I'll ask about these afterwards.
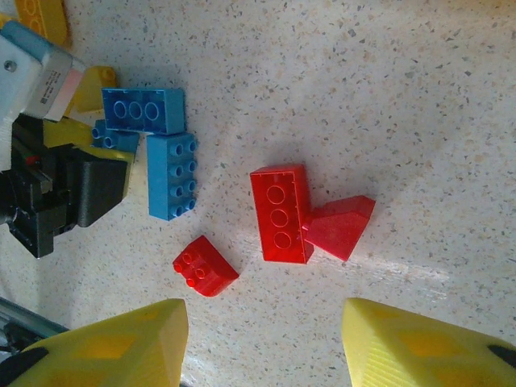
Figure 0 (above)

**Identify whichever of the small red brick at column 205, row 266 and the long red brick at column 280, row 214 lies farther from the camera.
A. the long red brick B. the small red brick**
B. the small red brick

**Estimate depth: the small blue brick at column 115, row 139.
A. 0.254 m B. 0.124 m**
A. 0.254 m

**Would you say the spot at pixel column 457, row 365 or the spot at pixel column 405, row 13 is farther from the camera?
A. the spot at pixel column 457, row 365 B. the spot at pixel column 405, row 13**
B. the spot at pixel column 405, row 13

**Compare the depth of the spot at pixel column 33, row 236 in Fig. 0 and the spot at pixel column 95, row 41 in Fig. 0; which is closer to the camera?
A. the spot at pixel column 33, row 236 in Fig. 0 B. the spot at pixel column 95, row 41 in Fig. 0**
A. the spot at pixel column 33, row 236 in Fig. 0

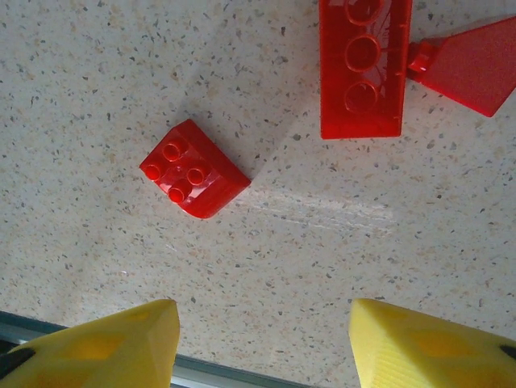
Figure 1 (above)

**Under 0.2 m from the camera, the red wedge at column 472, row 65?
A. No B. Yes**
B. Yes

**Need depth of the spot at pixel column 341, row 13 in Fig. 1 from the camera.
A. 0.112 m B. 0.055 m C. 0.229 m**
A. 0.112 m

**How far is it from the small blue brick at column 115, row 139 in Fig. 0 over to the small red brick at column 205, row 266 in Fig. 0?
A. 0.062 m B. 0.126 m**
B. 0.126 m

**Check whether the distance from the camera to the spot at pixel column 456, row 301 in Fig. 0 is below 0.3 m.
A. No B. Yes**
B. Yes

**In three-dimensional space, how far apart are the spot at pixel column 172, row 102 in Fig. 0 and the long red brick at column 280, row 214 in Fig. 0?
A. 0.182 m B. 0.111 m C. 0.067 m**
B. 0.111 m

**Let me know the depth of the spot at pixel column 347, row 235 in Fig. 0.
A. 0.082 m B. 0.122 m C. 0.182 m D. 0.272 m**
C. 0.182 m

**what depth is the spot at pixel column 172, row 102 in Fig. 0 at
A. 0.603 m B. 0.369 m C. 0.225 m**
C. 0.225 m

